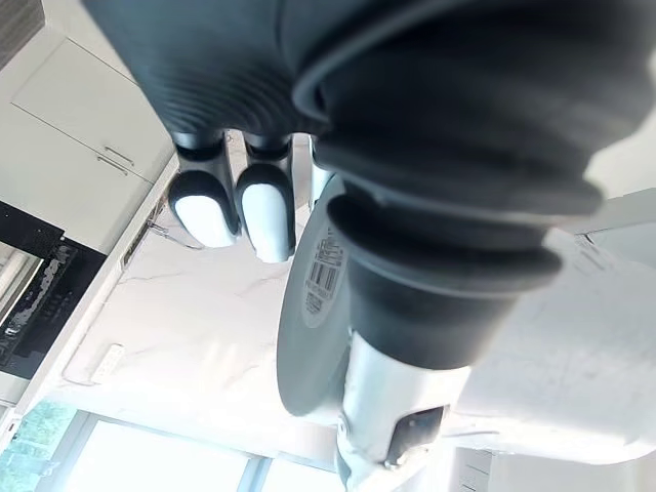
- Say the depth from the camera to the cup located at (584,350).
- From the viewpoint of this photo, the cup located at (584,350) is 10.1 centimeters away.
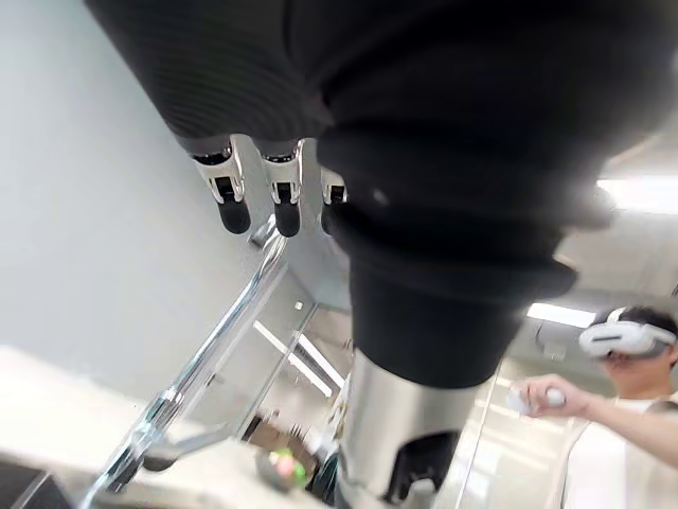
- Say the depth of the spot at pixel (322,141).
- From the viewpoint of this photo, the spot at pixel (322,141) is 7.0 centimeters away.
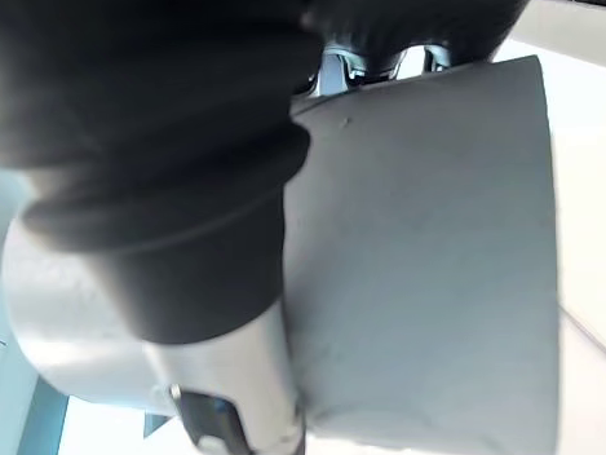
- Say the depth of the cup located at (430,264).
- From the viewpoint of this photo, the cup located at (430,264) is 7.5 centimeters away.
